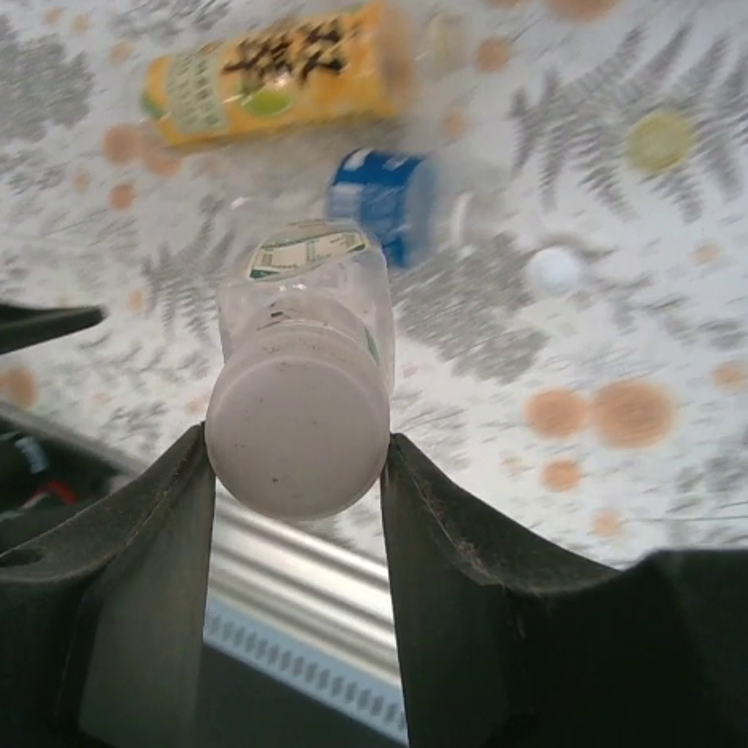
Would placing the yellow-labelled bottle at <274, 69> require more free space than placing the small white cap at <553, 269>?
yes

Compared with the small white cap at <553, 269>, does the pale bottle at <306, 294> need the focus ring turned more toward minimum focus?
yes

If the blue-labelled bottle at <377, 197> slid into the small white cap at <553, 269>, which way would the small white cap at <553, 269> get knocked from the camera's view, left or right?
right

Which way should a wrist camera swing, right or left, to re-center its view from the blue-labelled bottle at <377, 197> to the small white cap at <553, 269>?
right

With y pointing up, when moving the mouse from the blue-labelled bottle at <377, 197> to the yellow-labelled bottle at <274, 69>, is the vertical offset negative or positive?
positive

